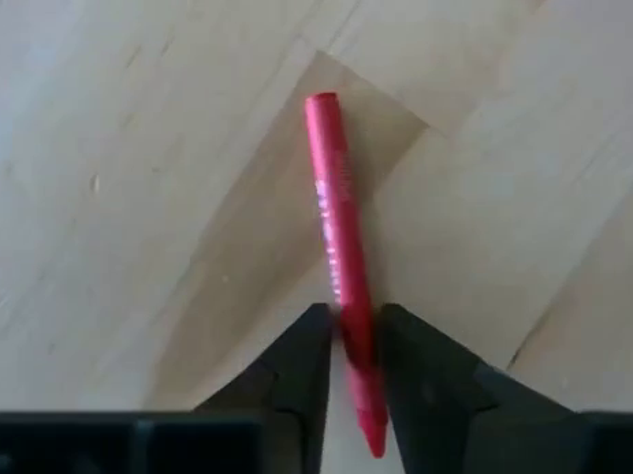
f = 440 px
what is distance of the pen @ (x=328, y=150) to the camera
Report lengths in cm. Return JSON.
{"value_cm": 9.5}

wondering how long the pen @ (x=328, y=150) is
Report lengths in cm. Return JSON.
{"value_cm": 8.4}

